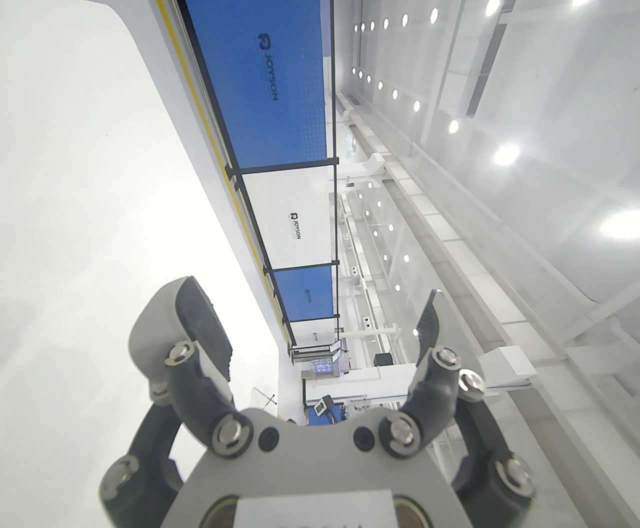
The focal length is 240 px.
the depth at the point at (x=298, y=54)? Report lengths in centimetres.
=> 165.7 centimetres
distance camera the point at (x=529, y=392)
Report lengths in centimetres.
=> 368.1 centimetres
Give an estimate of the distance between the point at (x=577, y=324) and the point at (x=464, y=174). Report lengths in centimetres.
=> 331.7 centimetres
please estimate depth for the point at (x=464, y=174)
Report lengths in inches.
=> 185.6 inches
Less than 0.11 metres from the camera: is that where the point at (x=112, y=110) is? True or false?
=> false
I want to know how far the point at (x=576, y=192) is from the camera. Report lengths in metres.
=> 2.976 metres
